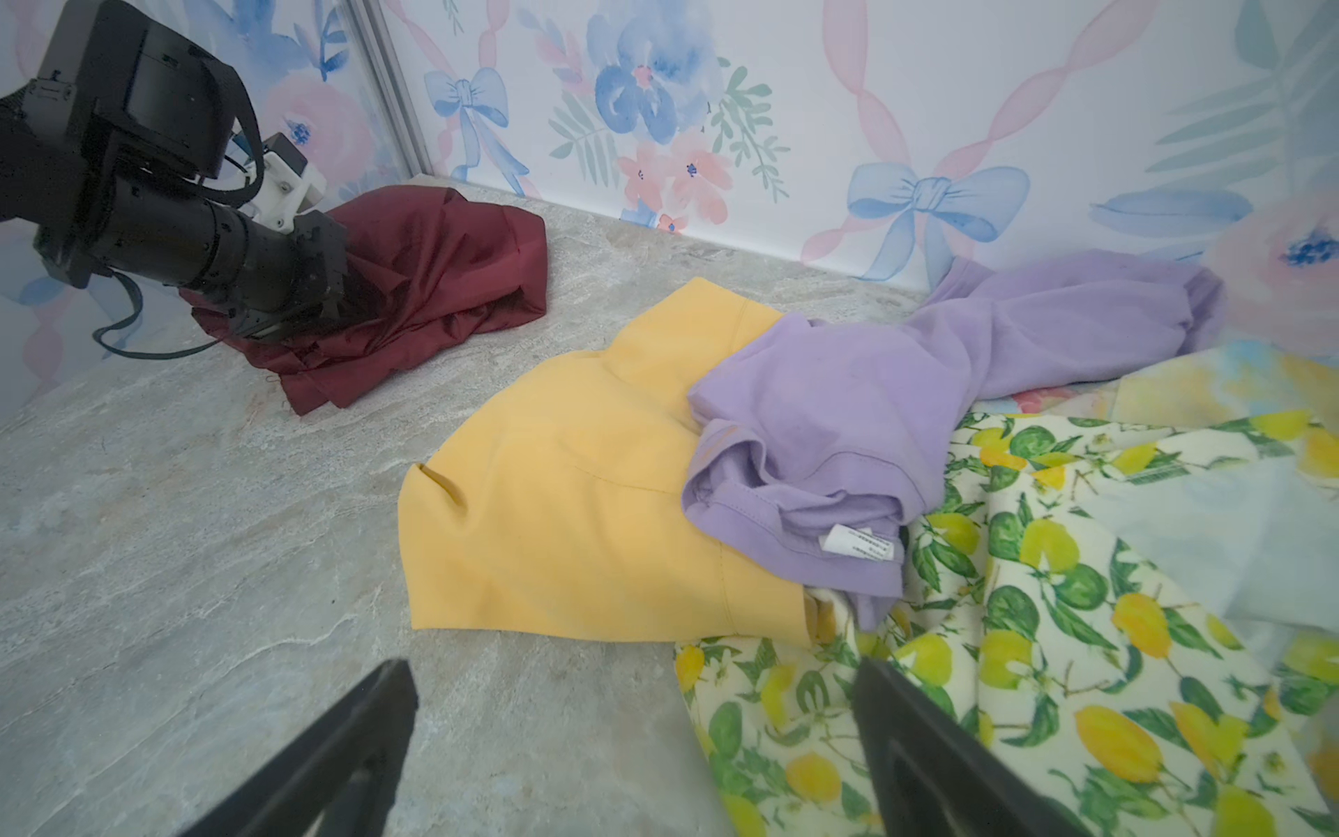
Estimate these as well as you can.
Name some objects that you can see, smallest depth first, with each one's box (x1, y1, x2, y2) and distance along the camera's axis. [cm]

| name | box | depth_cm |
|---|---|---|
| lemon print fabric | [675, 412, 1339, 837] | 17.2 |
| yellow cloth | [399, 278, 809, 647] | 25.0 |
| purple cloth | [683, 251, 1225, 630] | 25.5 |

